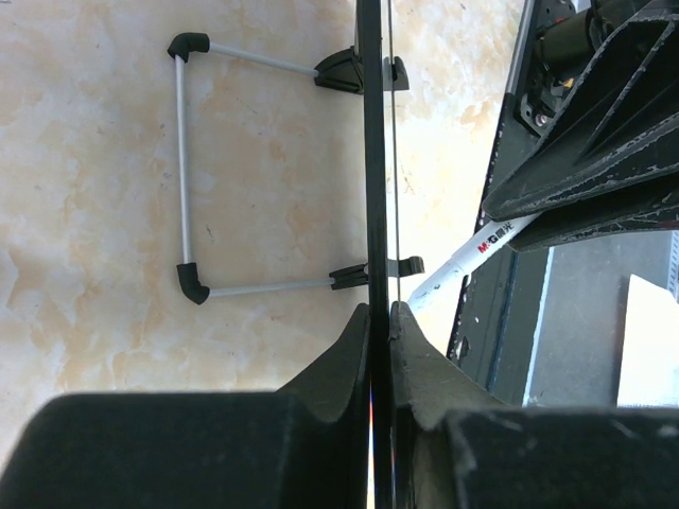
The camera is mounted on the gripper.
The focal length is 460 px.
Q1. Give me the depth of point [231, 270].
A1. approx. 29 centimeters

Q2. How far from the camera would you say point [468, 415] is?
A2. approx. 3 centimeters

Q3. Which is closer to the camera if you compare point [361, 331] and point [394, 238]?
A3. point [361, 331]

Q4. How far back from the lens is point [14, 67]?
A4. approx. 24 centimeters

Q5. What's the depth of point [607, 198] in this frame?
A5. approx. 14 centimeters

